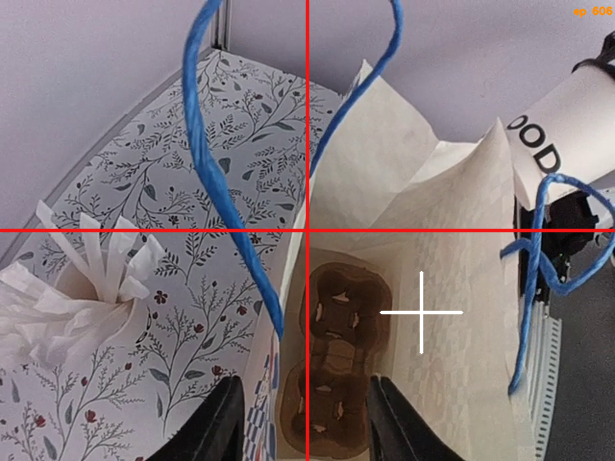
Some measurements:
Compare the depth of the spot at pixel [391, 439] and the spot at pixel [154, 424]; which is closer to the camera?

The spot at pixel [391, 439]

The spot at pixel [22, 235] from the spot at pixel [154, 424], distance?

0.323 m

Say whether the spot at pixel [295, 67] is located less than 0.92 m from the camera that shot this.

Yes

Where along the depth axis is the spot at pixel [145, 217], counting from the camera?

0.407 m

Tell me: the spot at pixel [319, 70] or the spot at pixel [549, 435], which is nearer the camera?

The spot at pixel [549, 435]

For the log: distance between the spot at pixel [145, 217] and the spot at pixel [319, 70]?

0.471 m

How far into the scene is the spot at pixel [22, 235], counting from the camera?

0.351 m

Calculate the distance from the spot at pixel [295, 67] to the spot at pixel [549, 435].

0.857 m

